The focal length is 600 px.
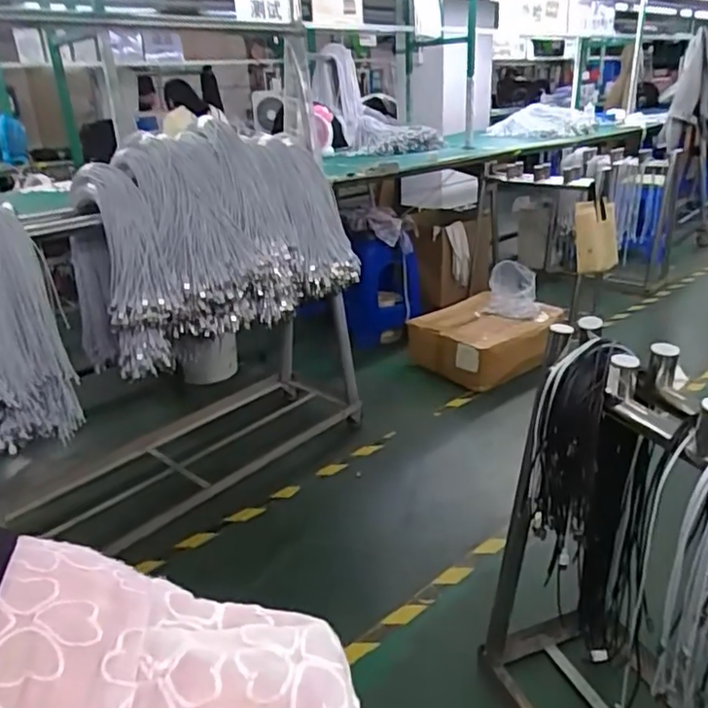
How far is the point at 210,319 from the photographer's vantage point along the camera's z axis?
1.549 m

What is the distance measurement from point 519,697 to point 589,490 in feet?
1.681

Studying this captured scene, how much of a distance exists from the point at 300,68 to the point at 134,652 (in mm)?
2058

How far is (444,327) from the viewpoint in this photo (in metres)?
2.575

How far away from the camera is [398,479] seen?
6.462 feet

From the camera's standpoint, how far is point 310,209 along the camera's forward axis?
174.8 centimetres

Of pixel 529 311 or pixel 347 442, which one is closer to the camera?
pixel 347 442

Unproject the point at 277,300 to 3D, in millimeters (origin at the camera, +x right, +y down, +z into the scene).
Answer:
(-212, -150, 1674)

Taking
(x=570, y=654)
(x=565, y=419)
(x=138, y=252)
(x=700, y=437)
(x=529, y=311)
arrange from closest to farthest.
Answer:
1. (x=700, y=437)
2. (x=565, y=419)
3. (x=570, y=654)
4. (x=138, y=252)
5. (x=529, y=311)

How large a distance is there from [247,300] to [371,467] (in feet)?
2.437

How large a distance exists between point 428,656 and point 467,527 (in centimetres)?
51.6

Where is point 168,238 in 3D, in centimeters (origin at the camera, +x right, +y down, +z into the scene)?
(-46.0, -28.6, 149.7)

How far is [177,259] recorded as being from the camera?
1.493 metres

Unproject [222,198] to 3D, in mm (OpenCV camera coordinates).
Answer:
(-328, -386, 1497)

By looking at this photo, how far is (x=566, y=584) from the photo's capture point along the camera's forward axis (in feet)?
4.372

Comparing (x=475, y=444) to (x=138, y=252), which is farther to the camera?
(x=475, y=444)

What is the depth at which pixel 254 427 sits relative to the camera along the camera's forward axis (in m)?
2.252

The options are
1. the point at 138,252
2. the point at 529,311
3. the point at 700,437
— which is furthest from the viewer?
the point at 529,311

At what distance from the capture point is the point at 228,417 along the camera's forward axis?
7.507ft

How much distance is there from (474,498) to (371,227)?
134.5cm

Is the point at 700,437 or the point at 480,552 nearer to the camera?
the point at 700,437

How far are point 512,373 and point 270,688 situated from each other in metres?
2.314

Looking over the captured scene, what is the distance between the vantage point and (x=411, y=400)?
92.77 inches
